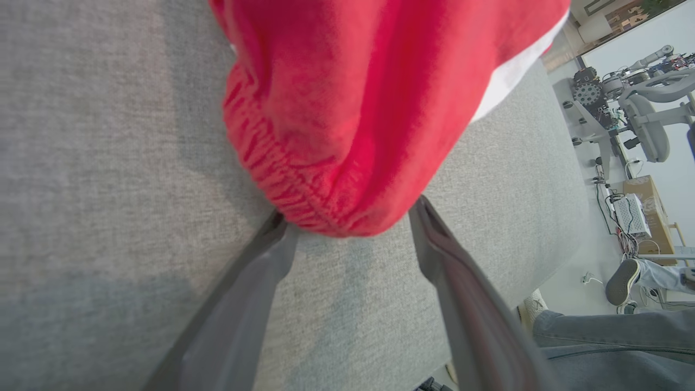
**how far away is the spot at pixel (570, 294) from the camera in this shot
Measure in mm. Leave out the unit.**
1057

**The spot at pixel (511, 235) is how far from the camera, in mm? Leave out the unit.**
207

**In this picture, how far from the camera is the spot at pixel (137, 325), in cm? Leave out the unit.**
6.8

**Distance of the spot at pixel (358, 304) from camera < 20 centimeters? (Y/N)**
Y

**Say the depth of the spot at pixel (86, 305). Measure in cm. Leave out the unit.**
6.3

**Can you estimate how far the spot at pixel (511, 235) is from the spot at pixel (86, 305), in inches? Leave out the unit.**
9.6

